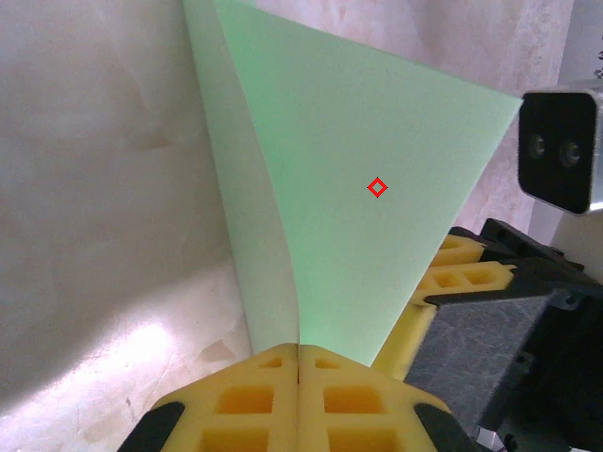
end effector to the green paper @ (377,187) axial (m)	0.024
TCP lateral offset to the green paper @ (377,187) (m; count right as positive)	0.021
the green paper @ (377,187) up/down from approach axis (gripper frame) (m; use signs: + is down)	-0.039
